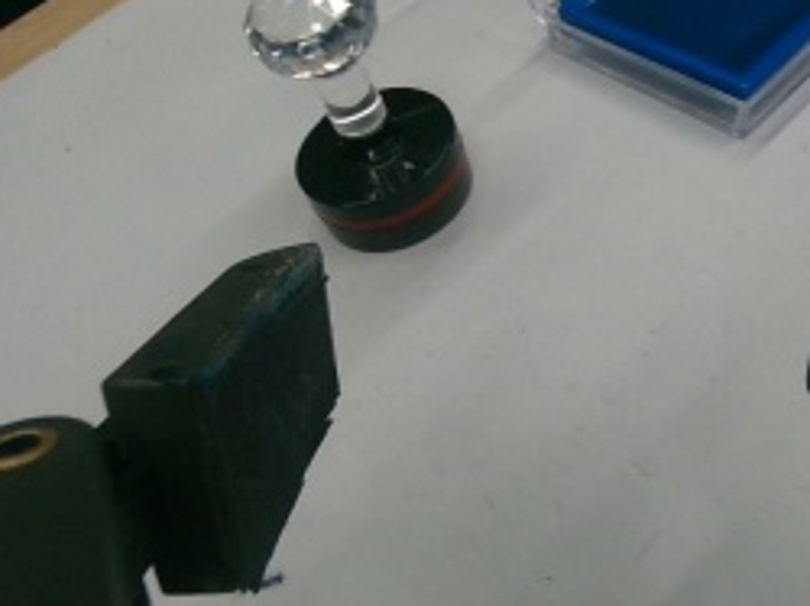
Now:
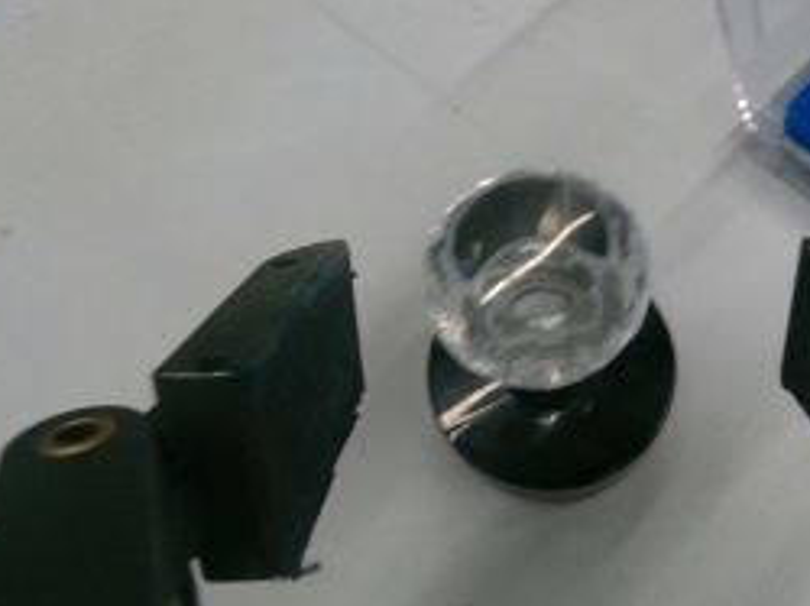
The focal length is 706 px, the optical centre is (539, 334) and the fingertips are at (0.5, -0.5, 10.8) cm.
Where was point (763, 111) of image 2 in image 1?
[547, 10]
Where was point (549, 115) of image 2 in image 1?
[423, 48]
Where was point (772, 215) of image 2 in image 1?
[565, 81]
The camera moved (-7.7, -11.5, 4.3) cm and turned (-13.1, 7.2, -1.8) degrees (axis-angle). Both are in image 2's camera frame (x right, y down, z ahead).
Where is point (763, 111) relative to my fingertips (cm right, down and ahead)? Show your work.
In image 1: (547, 10)
Lens distortion: small
With the camera's turn undone = (547, 10) rotated by (13.1, -7.2, 1.8) degrees = (467, -217)
Disparity in y = -217 - 111 = -328 px
Pixels from centre = -217 - 334 = -551 px
Depth = (focal length * move down - pixels from centre * move ahead) / disparity = (706 * (-11.5) - (-551) * 4.3) / (-328) = (-8119 - (-2369.3)) / (-328) = -5749.7 / (-328) = 17.5 cm
Right of the camera = (x - centre x) * depth / focal length = (763 - 539) * 17.5 / 706 = 5.6 cm
Down from the camera = (y - centre y) * depth / focal length = (111 - 334) * 17.5 / 706 = -5.5 cm
From the fingertips = (right, down, depth) - fingertips = (5.6, -5.5, 17.5) - (0.5, -0.5, 10.8) = (5.1, -5.0, 6.7) cm
Is that point where the fingertips would close? no
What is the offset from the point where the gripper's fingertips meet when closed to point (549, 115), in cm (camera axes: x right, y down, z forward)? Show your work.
In image 1: (423, 48)
Lens distortion: small
With the camera's turn undone = (423, 48) rotated by (13.1, -7.2, 1.8) degrees = (320, -183)
Disparity in y = -183 - 115 = -298 px
Pixels from centre = -183 - 334 = -517 px
Depth = (focal length * move down - pixels from centre * move ahead) / disparity = (706 * (-11.5) - (-517) * 4.3) / (-298) = (-8119 - (-2223.1)) / (-298) = -5895.9 / (-298) = 19.8 cm
Right of the camera = (x - centre x) * depth / focal length = (549 - 539) * 19.8 / 706 = 0.3 cm
Down from the camera = (y - centre y) * depth / focal length = (115 - 334) * 19.8 / 706 = -6.1 cm
From the fingertips = (right, down, depth) - fingertips = (0.3, -6.1, 19.8) - (0.5, -0.5, 10.8) = (-0.2, -5.6, 9.0) cm
Is that point where the fingertips would close? no
